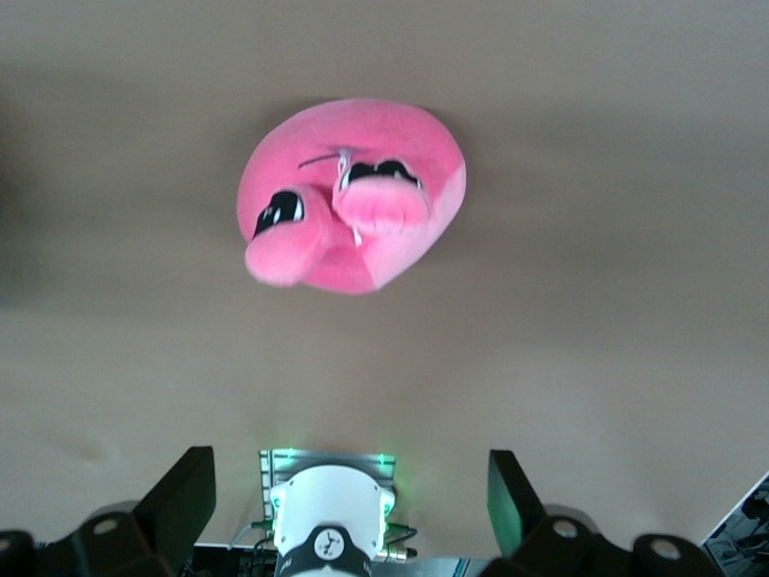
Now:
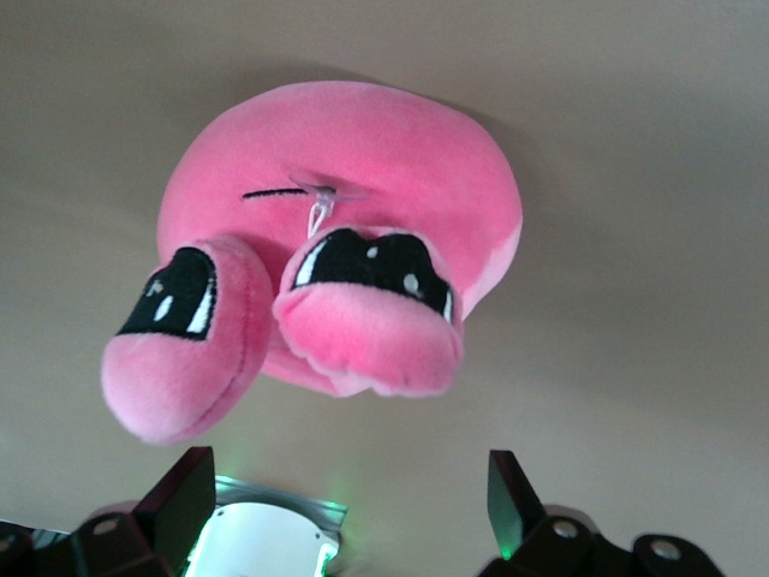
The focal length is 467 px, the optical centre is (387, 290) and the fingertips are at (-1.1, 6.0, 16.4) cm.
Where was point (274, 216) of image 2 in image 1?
[318, 172]
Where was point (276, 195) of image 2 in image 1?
[317, 161]
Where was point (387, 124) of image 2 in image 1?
[369, 115]
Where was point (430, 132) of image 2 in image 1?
[395, 116]
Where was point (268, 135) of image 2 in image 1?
[304, 133]
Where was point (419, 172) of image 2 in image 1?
[393, 136]
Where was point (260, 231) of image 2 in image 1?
[312, 181]
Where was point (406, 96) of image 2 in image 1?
[377, 101]
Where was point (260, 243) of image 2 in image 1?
[314, 185]
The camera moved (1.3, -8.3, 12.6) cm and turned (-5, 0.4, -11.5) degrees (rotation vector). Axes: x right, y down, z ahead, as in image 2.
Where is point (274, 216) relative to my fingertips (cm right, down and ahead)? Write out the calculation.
In image 1: (318, 172)
Lens distortion: small
Corrected for the turn = (318, 172) rotated by (5, -0.4, 11.5) degrees = (343, 115)
Parallax in y = 115 - 216 = -101 px
Pixels from centre = 115 - 290 = -175 px
Depth = (focal length · move down - pixels from centre · move ahead) / parallax = (467 · (-8.3) - (-175) · 12.6) / (-101) = (-3876.1 - (-2205)) / (-101) = -1671.1 / (-101) = 16.5 cm
Right of the camera = (x - centre x) · depth / focal length = (274 - 387) · 16.5 / 467 = -4.0 cm
Down from the camera = (y - centre y) · depth / focal length = (216 - 290) · 16.5 / 467 = -2.6 cm
Offset = (right, down, depth) - fingertips = (-4.0, -2.6, 16.5) - (-1.1, 6.0, 16.4) = (-2.9, -8.6, 0.1) cm
Between the fingers? no
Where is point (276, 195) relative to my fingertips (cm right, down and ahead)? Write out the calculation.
In image 1: (317, 161)
Lens distortion: small
Corrected for the turn = (317, 161) rotated by (5, -0.4, 11.5) degrees = (344, 104)
Parallax in y = 104 - 195 = -91 px
Pixels from centre = 104 - 290 = -186 px
Depth = (focal length · move down - pixels from centre · move ahead) / parallax = (467 · (-8.3) - (-186) · 12.6) / (-91) = (-3876.1 - (-2343.6)) / (-91) = -1532.5 / (-91) = 16.8 cm
Right of the camera = (x - centre x) · depth / focal length = (276 - 387) · 16.8 / 467 = -4.0 cm
Down from the camera = (y - centre y) · depth / focal length = (195 - 290) · 16.8 / 467 = -3.4 cm
Offset = (right, down, depth) - fingertips = (-4.0, -3.4, 16.8) - (-1.1, 6.0, 16.4) = (-2.9, -9.4, 0.4) cm
Between the fingers? no
